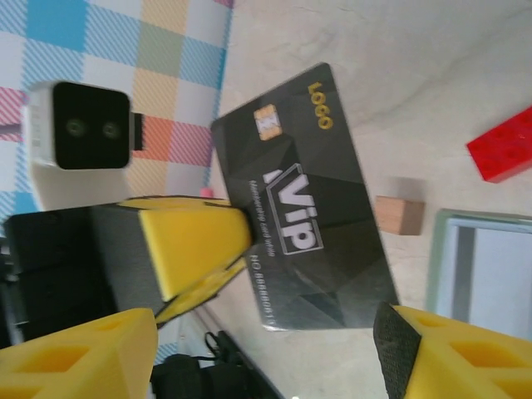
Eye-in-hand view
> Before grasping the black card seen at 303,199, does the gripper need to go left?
No.
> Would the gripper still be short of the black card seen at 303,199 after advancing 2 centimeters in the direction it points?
Yes.
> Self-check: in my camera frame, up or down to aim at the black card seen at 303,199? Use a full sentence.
Judging by the wrist camera, the tool tip reaches alignment with the black card seen at 303,199 by moving up.
